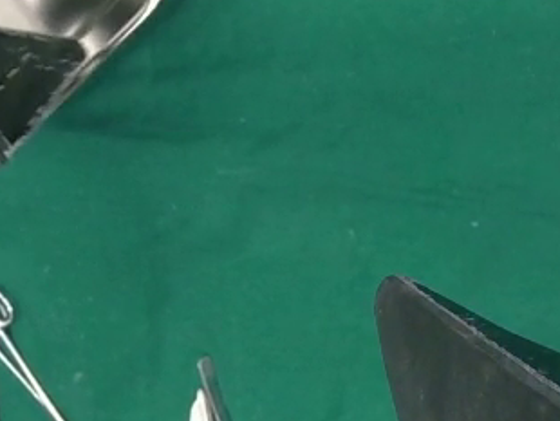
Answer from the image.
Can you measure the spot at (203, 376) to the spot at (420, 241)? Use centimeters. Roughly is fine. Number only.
17

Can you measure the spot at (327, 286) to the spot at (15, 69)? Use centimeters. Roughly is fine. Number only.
19

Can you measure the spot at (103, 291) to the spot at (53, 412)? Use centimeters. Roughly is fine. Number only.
13

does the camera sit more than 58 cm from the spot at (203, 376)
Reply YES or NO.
NO.

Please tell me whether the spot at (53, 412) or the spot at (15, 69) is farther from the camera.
spot at (53, 412)

